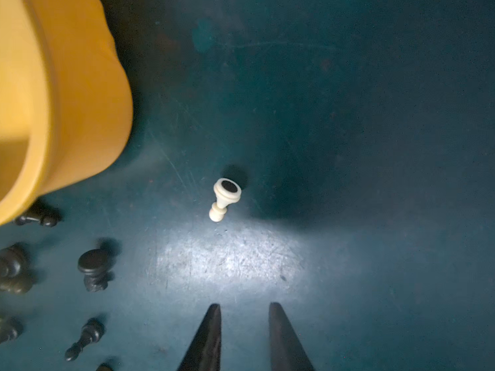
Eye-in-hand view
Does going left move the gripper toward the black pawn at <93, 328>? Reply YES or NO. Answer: YES
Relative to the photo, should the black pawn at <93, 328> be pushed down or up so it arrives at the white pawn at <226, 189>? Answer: Up
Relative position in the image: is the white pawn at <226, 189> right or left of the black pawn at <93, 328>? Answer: Right
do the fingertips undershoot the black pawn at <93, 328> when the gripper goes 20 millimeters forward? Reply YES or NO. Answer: YES
